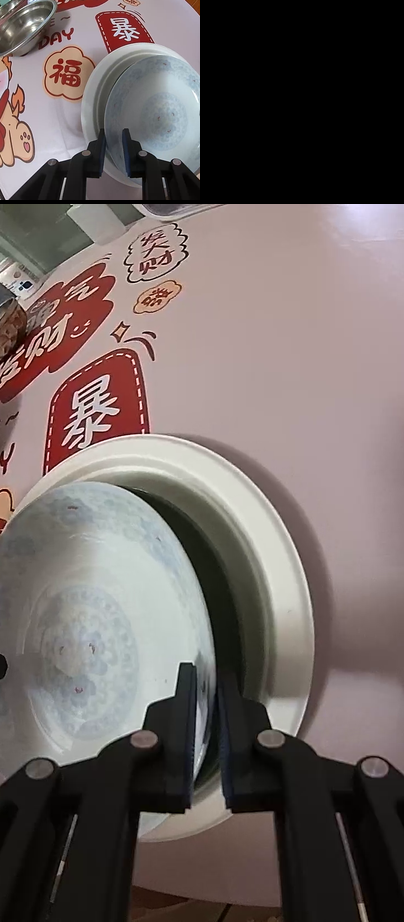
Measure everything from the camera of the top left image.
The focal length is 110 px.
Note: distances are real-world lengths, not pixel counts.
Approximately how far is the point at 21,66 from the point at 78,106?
13.3 cm

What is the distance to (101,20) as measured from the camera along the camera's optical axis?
0.184 metres

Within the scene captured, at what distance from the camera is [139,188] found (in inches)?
5.04

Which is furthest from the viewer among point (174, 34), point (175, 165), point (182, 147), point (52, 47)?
point (174, 34)

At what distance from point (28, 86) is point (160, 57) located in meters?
0.203

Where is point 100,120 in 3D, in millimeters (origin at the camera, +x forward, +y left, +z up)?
(134, 0, -25)

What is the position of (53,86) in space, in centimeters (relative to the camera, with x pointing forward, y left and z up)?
(15.5, 6.9, 2.1)

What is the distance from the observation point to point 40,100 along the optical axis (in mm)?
150

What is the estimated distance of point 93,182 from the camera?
130 millimetres

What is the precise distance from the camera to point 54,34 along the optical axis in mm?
174

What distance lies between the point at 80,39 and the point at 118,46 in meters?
0.067

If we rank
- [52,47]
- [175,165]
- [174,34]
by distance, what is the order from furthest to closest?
[174,34]
[52,47]
[175,165]

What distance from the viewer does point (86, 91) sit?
136mm

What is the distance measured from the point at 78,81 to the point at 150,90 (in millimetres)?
102

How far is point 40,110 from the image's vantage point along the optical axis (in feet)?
0.483

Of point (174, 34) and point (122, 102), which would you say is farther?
point (174, 34)

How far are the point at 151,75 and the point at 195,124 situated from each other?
11.3 cm

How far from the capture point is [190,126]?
0.134m

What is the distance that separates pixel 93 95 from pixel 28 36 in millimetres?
130

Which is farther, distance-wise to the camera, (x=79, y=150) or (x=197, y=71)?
(x=197, y=71)

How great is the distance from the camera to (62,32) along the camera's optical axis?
0.574ft

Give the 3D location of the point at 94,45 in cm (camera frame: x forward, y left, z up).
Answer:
(17.0, 1.0, 9.0)

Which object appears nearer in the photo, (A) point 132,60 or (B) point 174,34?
(A) point 132,60
